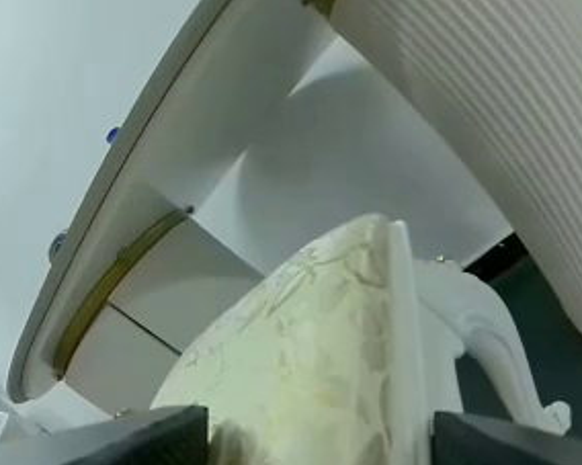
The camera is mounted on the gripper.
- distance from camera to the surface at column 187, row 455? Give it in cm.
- Seen from the camera, the surface at column 187, row 455 lies at a depth of 7.2 cm.
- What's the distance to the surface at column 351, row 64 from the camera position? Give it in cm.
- The z-distance from the camera to the surface at column 351, row 64 is 61.5 cm.
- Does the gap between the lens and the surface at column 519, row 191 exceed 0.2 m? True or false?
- True.
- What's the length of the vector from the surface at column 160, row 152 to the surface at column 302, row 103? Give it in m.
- The surface at column 160, row 152 and the surface at column 302, row 103 are 0.440 m apart.
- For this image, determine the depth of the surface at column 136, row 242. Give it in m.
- The camera is separated from the surface at column 136, row 242 by 0.446 m.
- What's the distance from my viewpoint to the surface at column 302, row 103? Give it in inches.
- The depth of the surface at column 302, row 103 is 26.6 in.
